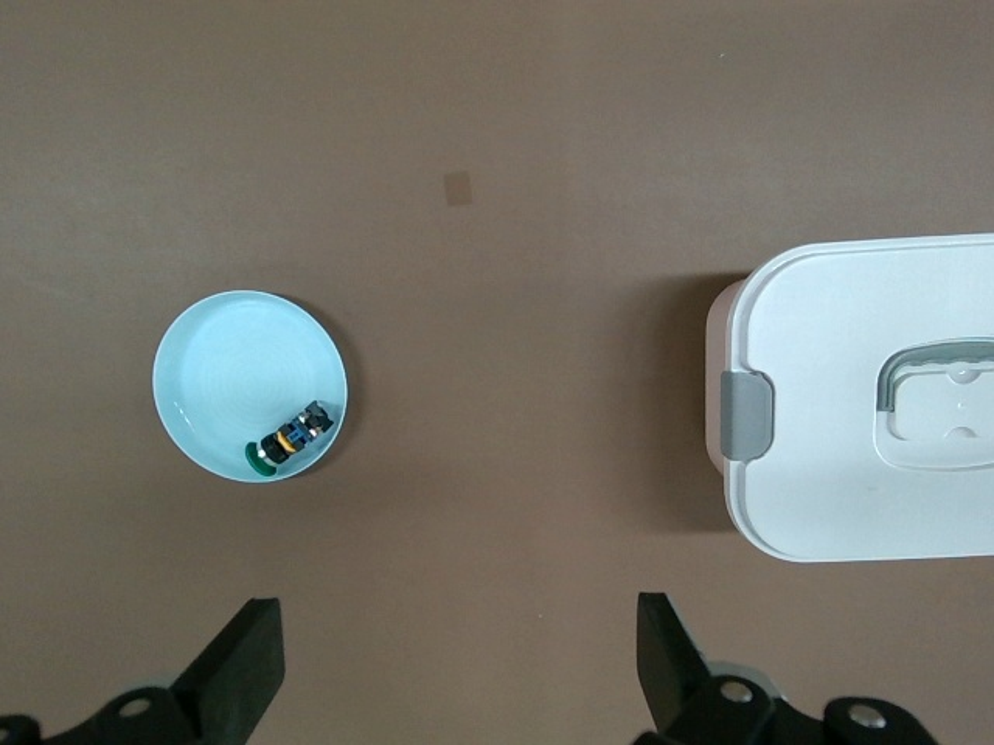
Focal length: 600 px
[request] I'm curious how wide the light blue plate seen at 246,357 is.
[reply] About 18.6 centimeters, judging by the image.
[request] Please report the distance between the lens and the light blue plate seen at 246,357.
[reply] About 58.0 centimeters from the camera.
